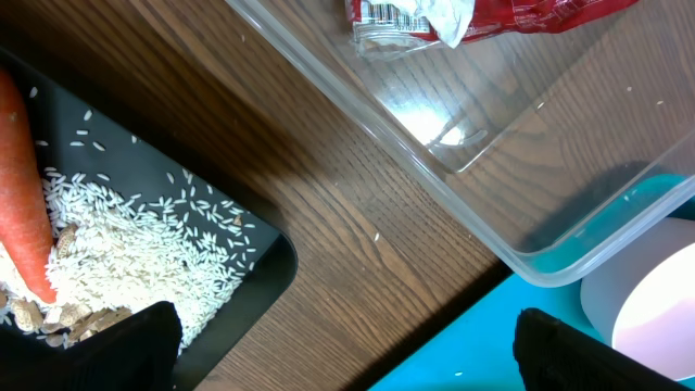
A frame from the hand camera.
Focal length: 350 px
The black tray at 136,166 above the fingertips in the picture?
Yes
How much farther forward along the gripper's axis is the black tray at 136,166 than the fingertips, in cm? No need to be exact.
11 centimeters
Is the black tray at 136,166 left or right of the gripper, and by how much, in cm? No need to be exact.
Left 11 centimeters
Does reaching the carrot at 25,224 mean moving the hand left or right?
Left
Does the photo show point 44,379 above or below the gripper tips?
Below
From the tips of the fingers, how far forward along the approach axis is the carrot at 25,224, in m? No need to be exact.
0.08 meters
